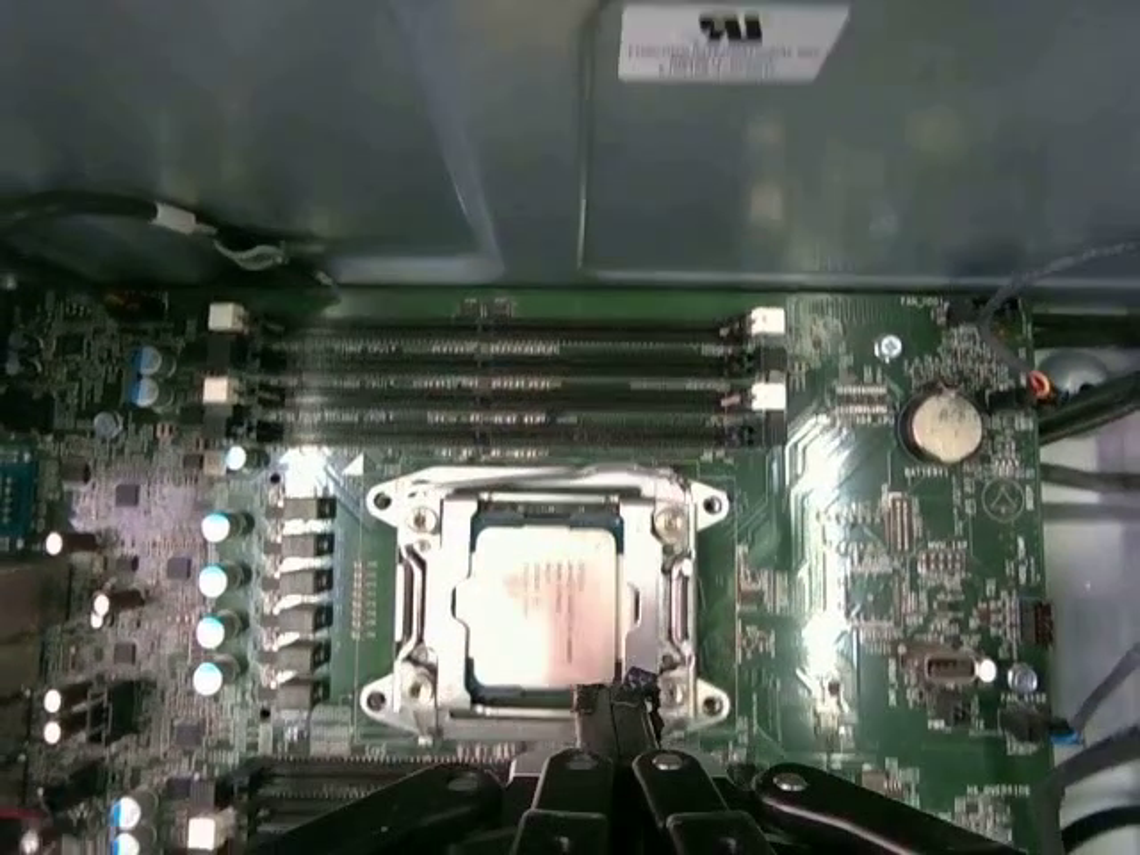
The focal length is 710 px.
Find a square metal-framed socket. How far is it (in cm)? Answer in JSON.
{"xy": [415, 586], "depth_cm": 19.9}
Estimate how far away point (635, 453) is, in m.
0.205
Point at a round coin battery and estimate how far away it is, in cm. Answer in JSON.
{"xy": [939, 424], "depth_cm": 20.1}
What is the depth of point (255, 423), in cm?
20.0
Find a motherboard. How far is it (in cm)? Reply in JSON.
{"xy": [871, 533], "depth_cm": 20.4}
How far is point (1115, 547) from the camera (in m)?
0.218
